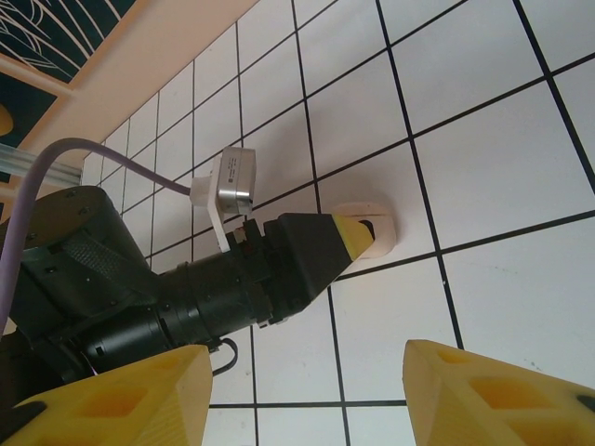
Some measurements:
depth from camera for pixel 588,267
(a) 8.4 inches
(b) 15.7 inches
a

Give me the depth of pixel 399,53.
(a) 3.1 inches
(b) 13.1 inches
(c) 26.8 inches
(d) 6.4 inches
b

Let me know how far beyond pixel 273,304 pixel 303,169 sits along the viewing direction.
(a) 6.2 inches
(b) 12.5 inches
a

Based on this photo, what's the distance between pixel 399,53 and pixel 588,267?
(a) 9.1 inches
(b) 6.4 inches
a

